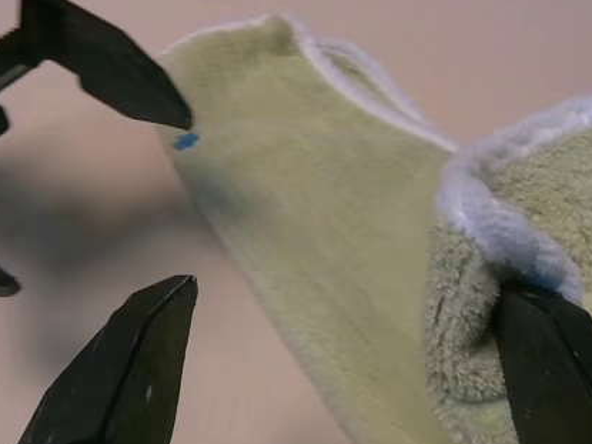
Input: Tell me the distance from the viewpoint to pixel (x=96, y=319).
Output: 21.8cm
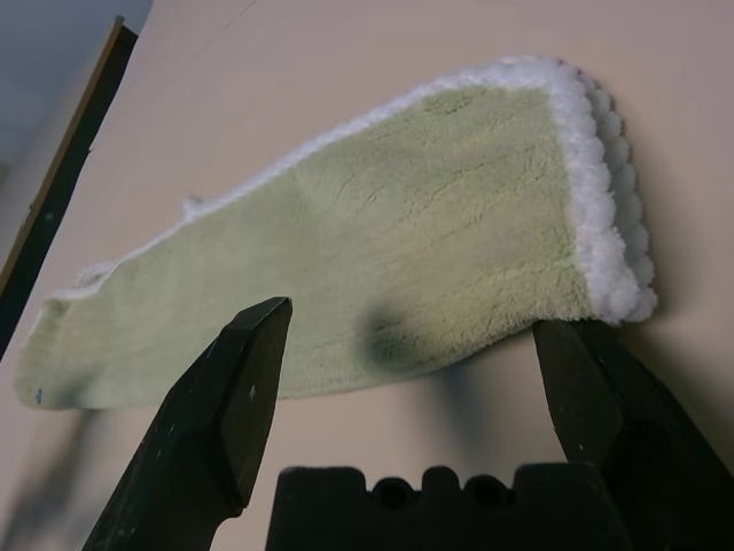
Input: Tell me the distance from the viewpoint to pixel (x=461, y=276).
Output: 14.1cm
